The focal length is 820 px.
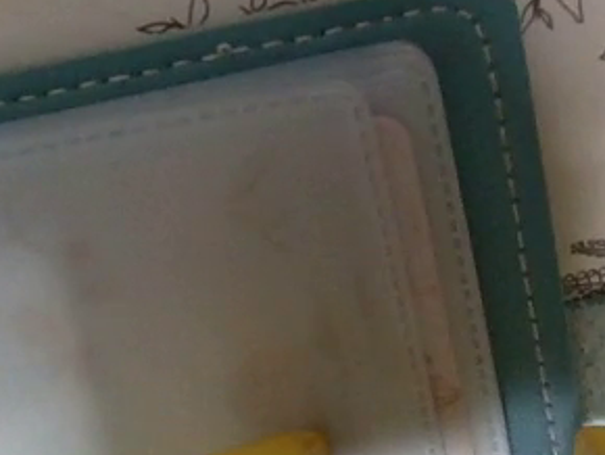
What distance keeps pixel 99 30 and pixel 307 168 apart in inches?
0.96

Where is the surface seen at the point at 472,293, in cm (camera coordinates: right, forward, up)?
(1.9, 8.9, -0.7)

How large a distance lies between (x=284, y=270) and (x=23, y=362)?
0.031 meters

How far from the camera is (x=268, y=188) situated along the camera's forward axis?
0.279ft

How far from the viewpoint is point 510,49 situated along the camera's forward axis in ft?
0.264

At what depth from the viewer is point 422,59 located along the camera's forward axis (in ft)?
0.261

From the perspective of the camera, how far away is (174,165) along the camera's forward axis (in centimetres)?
8.5

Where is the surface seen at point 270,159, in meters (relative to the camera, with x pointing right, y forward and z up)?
(-0.003, 0.084, 0.007)

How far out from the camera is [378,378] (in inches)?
3.69

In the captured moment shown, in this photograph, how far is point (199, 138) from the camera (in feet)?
0.274

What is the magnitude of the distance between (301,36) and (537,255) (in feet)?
0.115

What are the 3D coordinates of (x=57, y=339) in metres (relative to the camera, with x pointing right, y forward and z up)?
(-0.026, 0.094, -0.012)

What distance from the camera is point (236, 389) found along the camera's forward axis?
9.5 centimetres

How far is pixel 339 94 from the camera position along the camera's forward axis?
81 millimetres

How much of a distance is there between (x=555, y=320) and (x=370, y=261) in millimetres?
24

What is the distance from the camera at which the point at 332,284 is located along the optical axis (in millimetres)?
89

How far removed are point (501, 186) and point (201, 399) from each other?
4.1 centimetres
